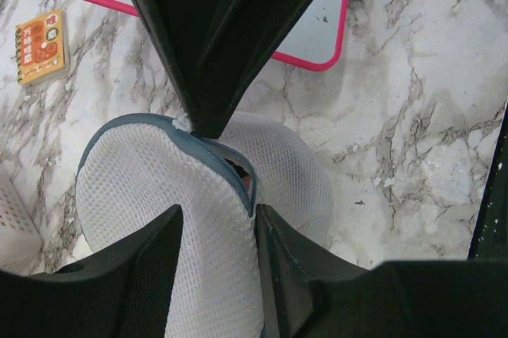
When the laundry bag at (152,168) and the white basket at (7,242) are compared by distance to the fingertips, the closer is the laundry bag.
